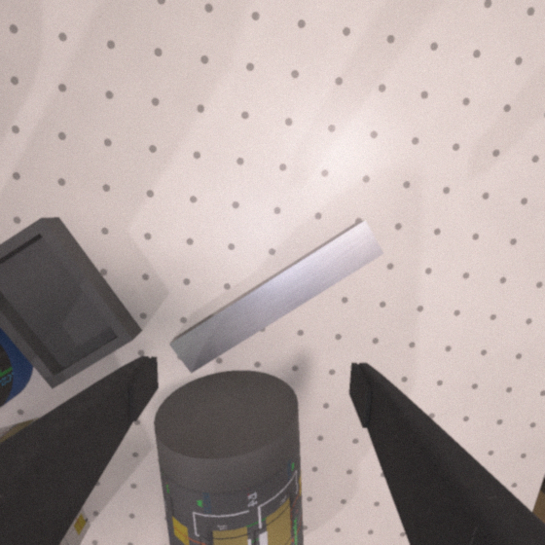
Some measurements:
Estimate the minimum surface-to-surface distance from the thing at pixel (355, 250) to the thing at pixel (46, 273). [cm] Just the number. 1.8
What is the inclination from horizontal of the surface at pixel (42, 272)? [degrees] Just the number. 0
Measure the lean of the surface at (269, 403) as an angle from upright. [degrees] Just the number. 0
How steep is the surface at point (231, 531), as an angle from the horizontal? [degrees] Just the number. 2
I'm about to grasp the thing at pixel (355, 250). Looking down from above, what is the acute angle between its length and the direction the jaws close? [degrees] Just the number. 34
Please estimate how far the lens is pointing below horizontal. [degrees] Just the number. 79
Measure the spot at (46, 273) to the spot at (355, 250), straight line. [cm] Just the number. 16.2
